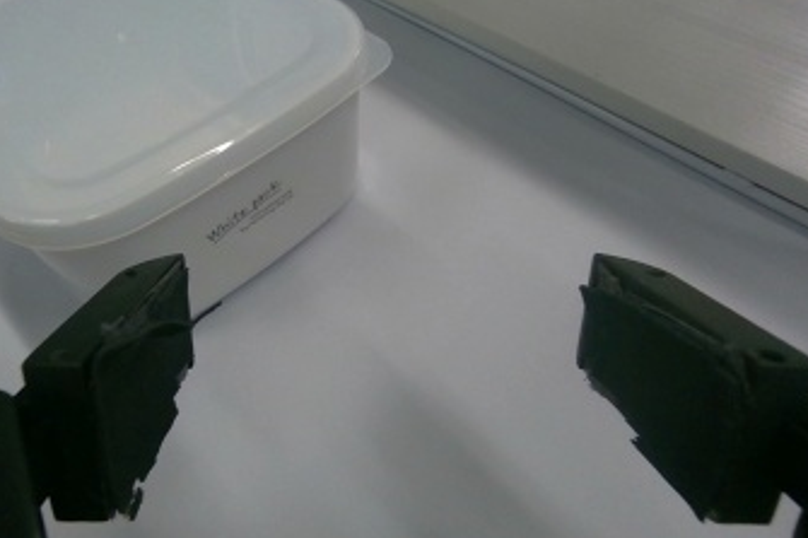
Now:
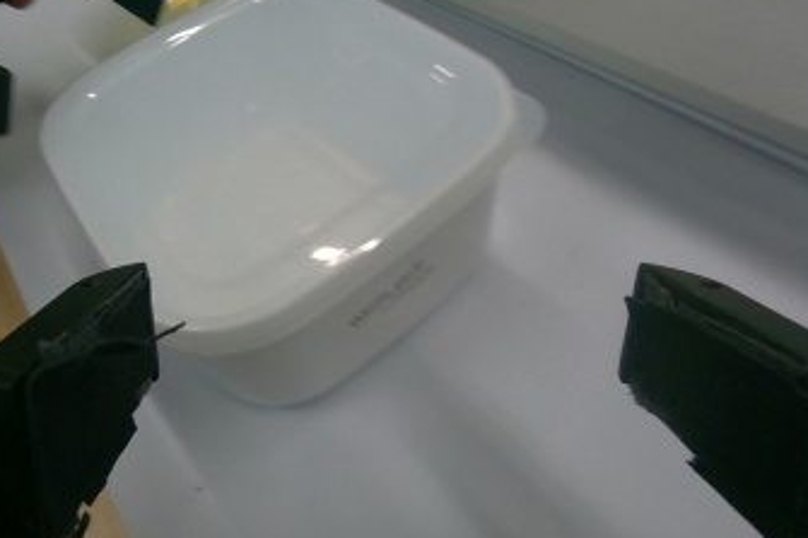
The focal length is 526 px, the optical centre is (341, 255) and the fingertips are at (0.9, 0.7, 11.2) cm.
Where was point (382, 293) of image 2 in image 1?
[240, 210]
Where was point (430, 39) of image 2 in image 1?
out of view
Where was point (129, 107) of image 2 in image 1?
out of view
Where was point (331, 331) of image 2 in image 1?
[187, 242]
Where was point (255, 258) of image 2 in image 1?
[107, 166]
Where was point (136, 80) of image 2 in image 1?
[7, 10]
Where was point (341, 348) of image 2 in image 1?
[202, 269]
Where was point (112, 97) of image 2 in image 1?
out of view
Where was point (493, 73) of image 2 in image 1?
[346, 13]
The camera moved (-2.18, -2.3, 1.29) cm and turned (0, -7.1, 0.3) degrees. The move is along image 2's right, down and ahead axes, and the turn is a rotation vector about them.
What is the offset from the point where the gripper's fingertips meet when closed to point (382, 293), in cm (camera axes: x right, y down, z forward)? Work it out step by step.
Match in image 1: (240, 210)
Lens distortion: small
With the camera's turn undone = (240, 210) rotated by (0, 7.1, -0.3) degrees = (306, 211)
Shift in y = 211 - 293 = -82 px
Pixels from centre = 211 - 255 = -44 px
Depth = (focal length · move down - pixels from centre · move ahead) / shift = (526 · (-2.3) - (-44) · 1.29) / (-82) = (-1209.8 - (-56.76)) / (-82) = -1153.04 / (-82) = 14.1 cm
Right of the camera = (x - centre x) · depth / focal length = (382 - 341) · 14.1 / 526 = 1.1 cm
Down from the camera = (y - centre y) · depth / focal length = (293 - 255) · 14.1 / 526 = 1.0 cm
Offset = (right, down, depth) - fingertips = (1.1, 1.0, 14.1) - (0.9, 0.7, 11.2) = (0.2, 0.3, 2.9) cm
Is that point where the fingertips would close? no
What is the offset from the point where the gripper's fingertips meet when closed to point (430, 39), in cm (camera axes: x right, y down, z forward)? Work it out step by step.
Match in image 1: out of view, so can't triangulate
Depth by eye ≈ 15.1 cm
Right of the camera = (x - centre x) · depth / focal length = (430 - 341) · 15.1 / 526 = 2.6 cm
Down from the camera = (y - centre y) · depth / focal length = (39 - 255) · 15.1 / 526 = -6.2 cm
Offset = (right, down, depth) - fingertips = (2.6, -6.2, 15.1) - (0.9, 0.7, 11.2) = (1.7, -6.9, 3.9) cm
Is that point where the fingertips would close? no
